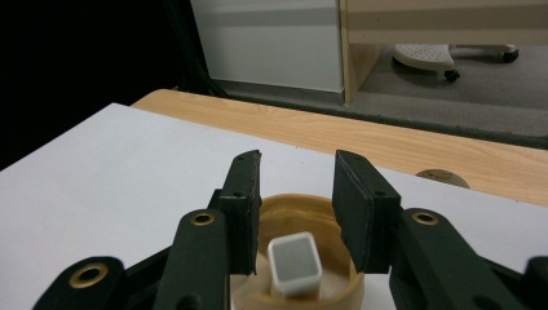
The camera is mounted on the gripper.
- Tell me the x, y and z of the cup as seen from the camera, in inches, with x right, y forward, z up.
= (0.7, 6.8, -1.6)
